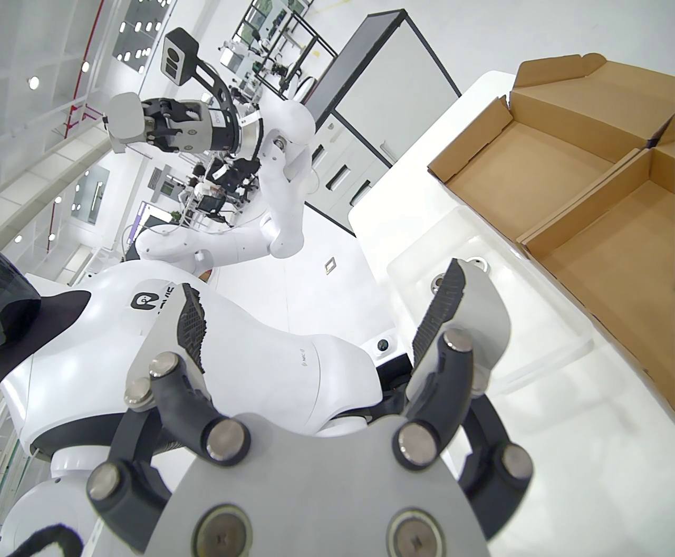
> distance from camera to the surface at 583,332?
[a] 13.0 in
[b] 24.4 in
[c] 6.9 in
a
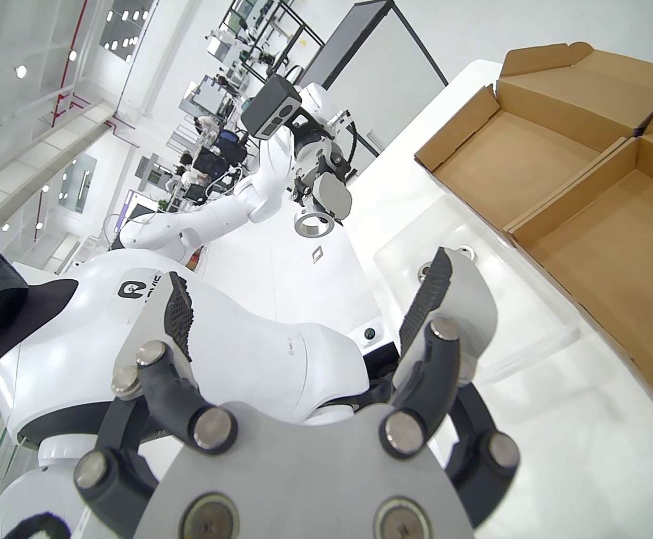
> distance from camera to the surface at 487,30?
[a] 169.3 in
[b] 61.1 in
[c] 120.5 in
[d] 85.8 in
b
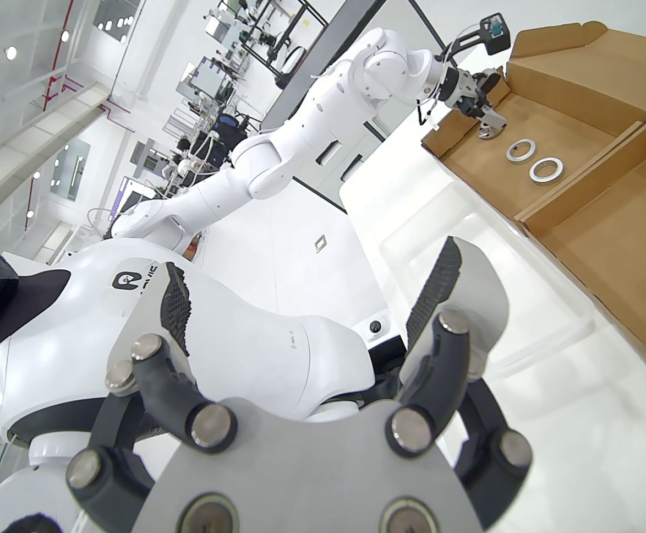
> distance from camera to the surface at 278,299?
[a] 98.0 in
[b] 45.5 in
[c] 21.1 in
a
